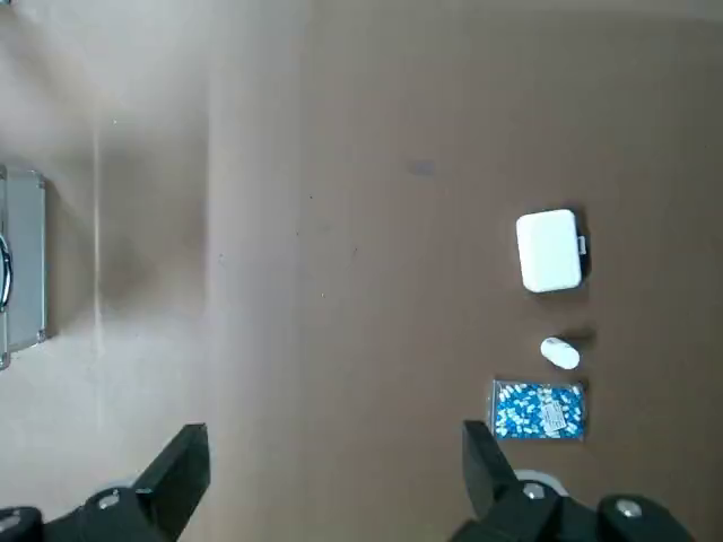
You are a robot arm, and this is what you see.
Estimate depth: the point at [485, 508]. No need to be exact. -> 11 centimeters
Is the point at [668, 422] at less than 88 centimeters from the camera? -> yes
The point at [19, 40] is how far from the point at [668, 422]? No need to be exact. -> 109 centimeters
